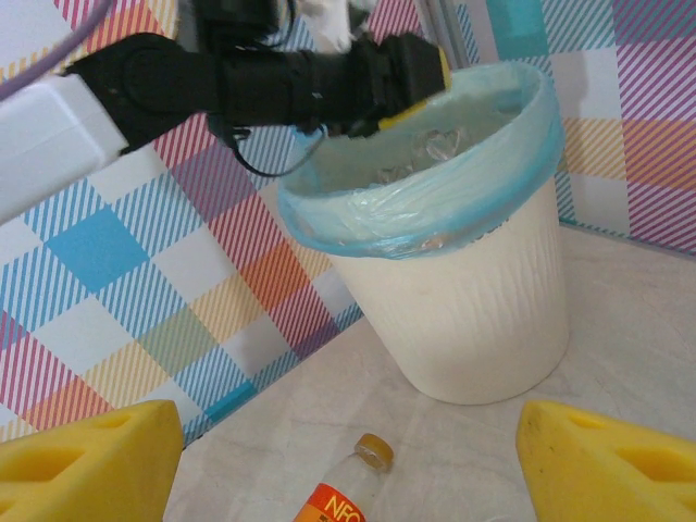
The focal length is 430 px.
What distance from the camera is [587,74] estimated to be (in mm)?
523

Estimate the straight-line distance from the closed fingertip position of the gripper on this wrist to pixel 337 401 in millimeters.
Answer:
506

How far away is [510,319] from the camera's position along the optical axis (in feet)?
1.318

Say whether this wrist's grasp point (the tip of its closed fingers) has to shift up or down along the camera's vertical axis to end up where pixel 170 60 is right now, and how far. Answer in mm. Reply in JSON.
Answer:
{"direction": "up", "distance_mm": 160}

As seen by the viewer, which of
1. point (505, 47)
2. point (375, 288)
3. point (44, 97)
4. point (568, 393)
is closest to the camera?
point (44, 97)

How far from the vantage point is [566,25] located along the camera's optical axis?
1.674 feet

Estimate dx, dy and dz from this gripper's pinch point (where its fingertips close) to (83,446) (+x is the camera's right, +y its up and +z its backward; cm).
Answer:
(-4.4, 0.5, 2.4)

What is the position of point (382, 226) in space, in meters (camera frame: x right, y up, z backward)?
(0.031, 0.028, -0.332)

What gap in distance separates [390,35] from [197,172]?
0.341 metres

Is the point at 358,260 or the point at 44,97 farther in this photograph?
the point at 358,260

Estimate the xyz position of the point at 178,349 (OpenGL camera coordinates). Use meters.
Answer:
(-0.247, -0.131, -0.643)

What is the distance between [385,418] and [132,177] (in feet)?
1.439

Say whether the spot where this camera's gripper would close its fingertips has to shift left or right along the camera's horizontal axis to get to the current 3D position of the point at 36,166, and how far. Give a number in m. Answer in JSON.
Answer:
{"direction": "left", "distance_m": 0.178}

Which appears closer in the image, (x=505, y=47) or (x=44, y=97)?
(x=44, y=97)

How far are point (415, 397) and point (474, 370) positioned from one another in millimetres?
111

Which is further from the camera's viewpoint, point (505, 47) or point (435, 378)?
point (505, 47)

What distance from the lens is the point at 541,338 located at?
0.436 m

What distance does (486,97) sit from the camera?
473 mm

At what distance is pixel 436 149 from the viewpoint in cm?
53.9

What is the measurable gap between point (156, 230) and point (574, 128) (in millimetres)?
589

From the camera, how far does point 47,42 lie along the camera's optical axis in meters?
0.467

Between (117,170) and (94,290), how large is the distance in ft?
0.539

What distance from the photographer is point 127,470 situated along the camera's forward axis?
0.072 metres

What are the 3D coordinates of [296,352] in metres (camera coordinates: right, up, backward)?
(-0.081, -0.157, -0.741)

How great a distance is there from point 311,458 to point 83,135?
0.430 meters

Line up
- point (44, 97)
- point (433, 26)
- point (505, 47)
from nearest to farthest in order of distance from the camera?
1. point (44, 97)
2. point (505, 47)
3. point (433, 26)

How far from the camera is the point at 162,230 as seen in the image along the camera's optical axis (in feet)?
1.898
